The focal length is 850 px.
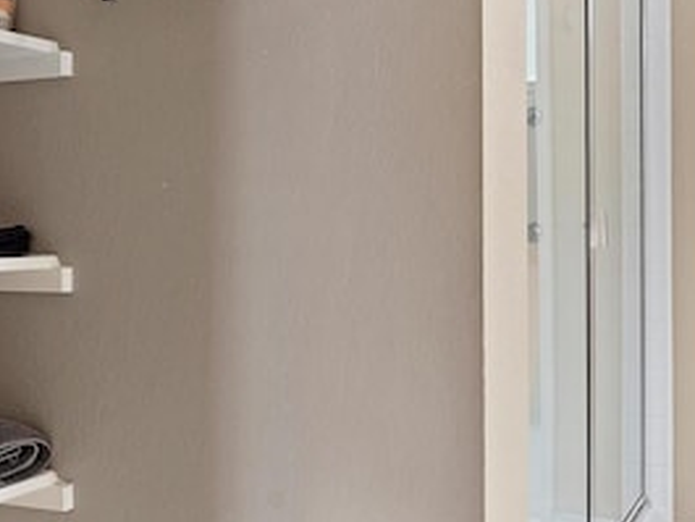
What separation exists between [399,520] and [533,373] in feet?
2.26

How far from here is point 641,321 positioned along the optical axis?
102 inches

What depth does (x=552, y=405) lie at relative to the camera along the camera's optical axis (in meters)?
1.90

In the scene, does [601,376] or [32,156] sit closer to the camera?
[32,156]

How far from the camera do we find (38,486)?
4.73ft

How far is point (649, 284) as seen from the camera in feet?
8.53

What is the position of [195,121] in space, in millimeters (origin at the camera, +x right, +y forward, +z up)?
(-217, 1318, 209)

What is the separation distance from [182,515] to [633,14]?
6.48 ft

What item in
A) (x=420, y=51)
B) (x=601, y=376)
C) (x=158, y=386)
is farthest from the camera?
(x=601, y=376)

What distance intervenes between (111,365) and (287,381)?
0.32 meters

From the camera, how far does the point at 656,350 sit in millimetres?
2600

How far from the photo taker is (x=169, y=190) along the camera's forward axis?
1345mm

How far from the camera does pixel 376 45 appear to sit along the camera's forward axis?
1.16 metres

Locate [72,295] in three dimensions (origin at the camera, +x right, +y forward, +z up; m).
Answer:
(-0.42, 1.45, -0.05)

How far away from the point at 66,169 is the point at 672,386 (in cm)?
195

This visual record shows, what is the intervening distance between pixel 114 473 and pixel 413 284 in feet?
1.95

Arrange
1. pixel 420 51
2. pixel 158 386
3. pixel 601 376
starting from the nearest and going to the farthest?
pixel 420 51
pixel 158 386
pixel 601 376

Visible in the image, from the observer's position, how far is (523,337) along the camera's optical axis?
124 centimetres

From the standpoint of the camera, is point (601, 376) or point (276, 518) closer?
point (276, 518)

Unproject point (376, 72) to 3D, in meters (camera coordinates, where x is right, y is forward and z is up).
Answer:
(0.04, 1.17, 0.26)

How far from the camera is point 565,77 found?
6.52ft

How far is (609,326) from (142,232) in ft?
4.79

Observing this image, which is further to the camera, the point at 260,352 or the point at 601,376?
the point at 601,376
